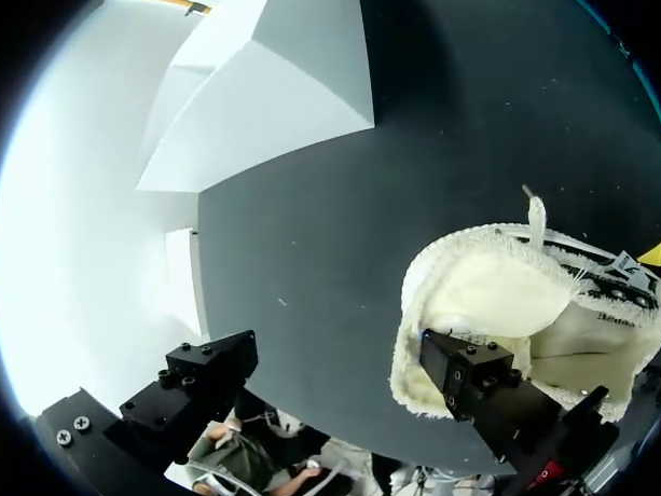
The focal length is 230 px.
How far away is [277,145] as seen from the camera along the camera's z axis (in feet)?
0.716

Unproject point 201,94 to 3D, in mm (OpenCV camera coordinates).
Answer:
(-84, -100, 105)

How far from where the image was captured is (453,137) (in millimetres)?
150

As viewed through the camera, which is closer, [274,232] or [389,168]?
[389,168]

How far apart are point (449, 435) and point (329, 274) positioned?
22.2cm

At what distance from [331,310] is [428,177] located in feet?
0.513

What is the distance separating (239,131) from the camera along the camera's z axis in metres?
0.172

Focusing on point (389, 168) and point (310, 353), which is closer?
point (389, 168)

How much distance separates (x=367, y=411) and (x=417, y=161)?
26.3cm

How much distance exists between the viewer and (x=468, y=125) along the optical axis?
0.461ft

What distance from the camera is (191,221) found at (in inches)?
43.97

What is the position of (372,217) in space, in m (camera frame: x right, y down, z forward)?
(0.037, -0.027, 0.197)

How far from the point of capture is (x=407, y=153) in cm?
17.4

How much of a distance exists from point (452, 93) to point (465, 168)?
0.073m

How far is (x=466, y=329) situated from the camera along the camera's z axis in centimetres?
11.0

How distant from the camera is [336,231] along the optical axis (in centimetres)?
21.9

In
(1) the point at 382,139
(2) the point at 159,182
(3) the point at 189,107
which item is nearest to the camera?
(3) the point at 189,107
